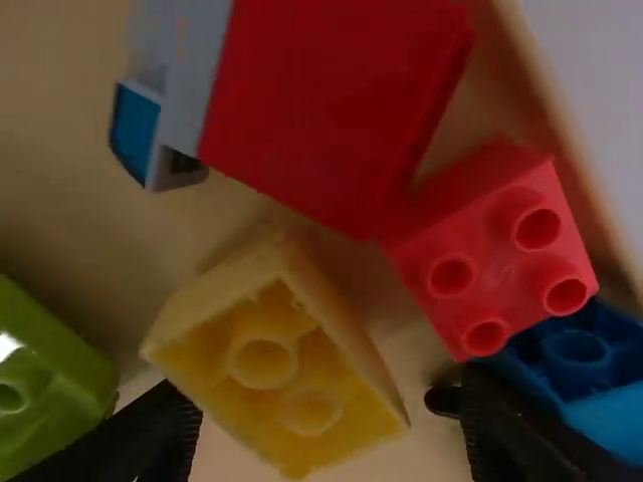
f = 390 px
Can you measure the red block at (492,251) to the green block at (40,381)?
9 cm
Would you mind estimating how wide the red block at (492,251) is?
3 cm
